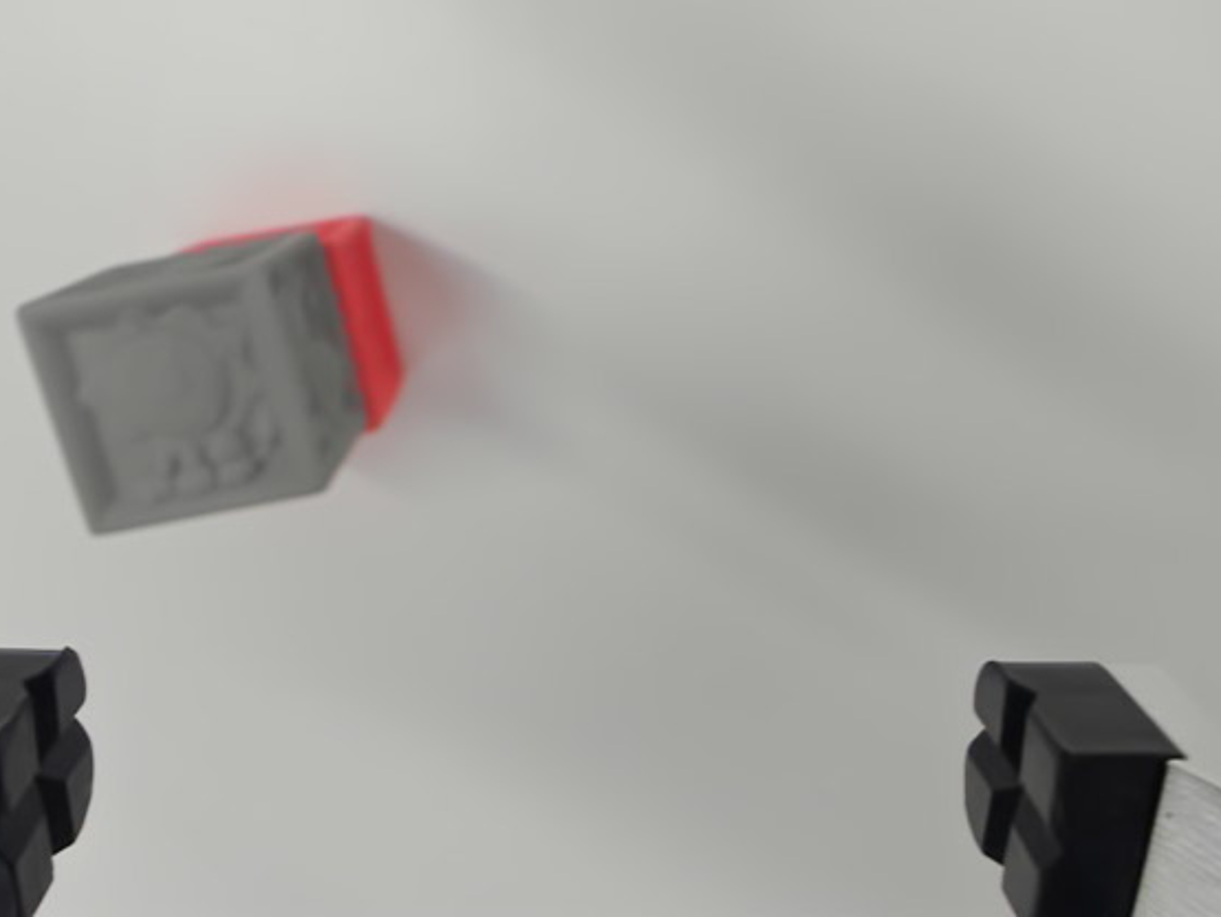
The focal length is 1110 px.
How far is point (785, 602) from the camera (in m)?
0.37
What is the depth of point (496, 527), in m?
0.36
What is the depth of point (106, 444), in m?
0.25
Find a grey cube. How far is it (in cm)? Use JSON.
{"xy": [195, 371], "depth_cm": 24.2}
